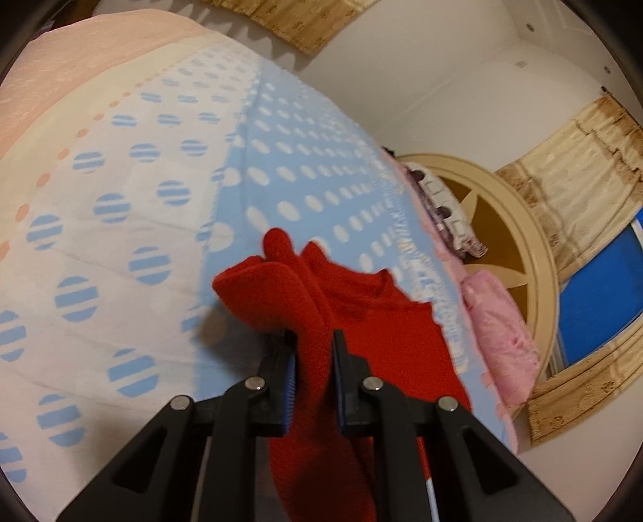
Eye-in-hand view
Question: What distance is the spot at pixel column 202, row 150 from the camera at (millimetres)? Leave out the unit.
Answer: 207

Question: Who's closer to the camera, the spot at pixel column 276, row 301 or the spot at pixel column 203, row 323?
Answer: spot at pixel column 276, row 301

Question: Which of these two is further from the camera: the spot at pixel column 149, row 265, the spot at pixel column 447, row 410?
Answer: spot at pixel column 149, row 265

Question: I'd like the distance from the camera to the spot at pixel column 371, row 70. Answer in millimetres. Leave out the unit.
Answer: 1382

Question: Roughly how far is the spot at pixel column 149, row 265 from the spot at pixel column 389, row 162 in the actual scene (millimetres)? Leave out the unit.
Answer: 1132

